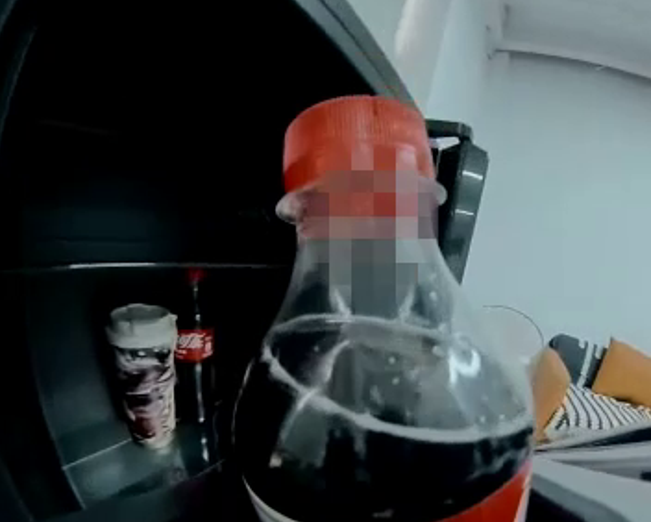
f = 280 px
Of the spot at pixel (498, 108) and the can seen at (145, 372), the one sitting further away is the spot at pixel (498, 108).
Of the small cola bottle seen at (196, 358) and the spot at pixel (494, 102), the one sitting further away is the spot at pixel (494, 102).
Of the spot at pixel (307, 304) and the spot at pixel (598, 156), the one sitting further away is the spot at pixel (598, 156).
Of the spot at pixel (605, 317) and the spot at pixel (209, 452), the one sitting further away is the spot at pixel (605, 317).
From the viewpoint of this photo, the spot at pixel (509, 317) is one hundred sixty centimetres away.
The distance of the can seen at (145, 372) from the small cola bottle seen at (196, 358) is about eight centimetres.
